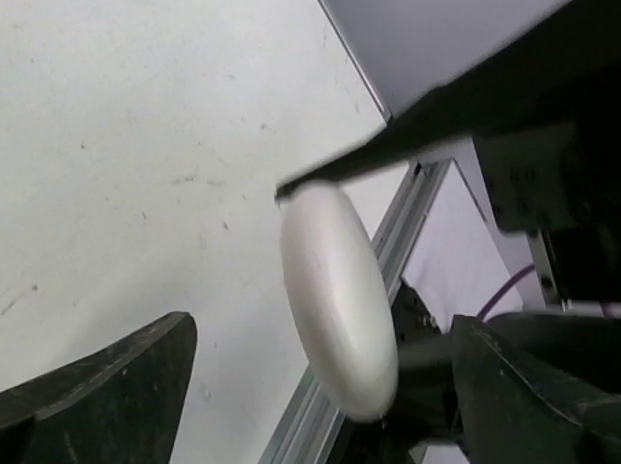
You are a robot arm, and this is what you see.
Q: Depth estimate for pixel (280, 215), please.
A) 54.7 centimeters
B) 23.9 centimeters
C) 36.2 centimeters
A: C) 36.2 centimeters
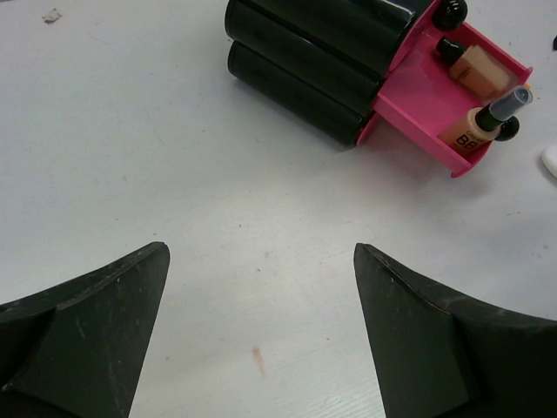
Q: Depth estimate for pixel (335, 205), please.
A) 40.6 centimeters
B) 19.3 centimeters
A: A) 40.6 centimeters
